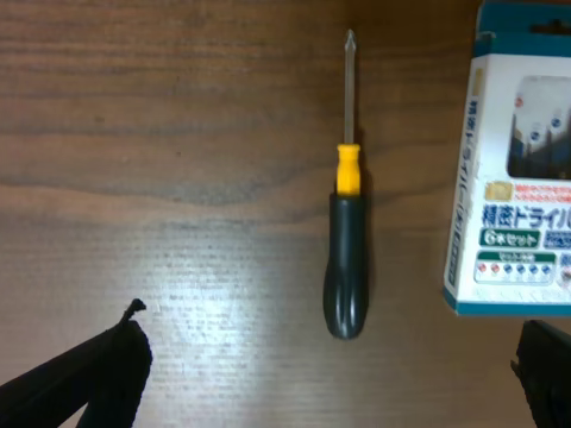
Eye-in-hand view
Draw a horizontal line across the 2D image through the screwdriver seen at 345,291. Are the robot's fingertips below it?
yes
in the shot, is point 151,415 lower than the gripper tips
yes
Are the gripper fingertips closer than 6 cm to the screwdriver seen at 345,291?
no
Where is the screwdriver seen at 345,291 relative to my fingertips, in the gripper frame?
0.8 cm right, 4.5 cm down, 8.7 cm forward
